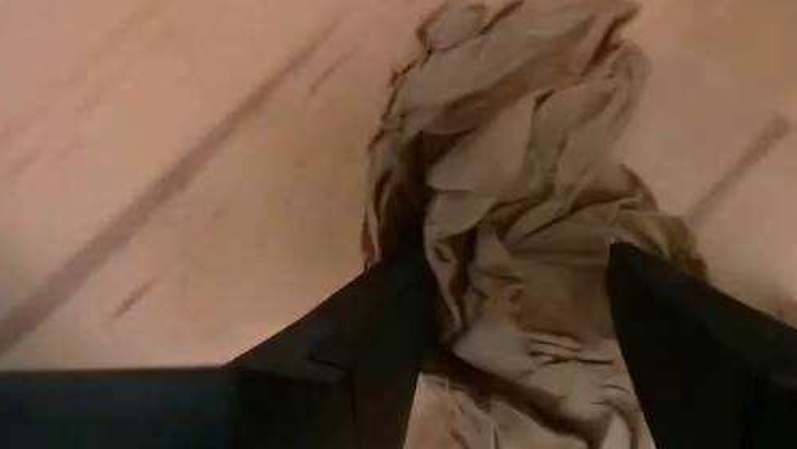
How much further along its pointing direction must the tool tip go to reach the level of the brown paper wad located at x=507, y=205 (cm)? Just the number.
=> 0.5
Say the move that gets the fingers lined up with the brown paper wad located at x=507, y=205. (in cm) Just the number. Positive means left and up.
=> [+0.4, +1.2]
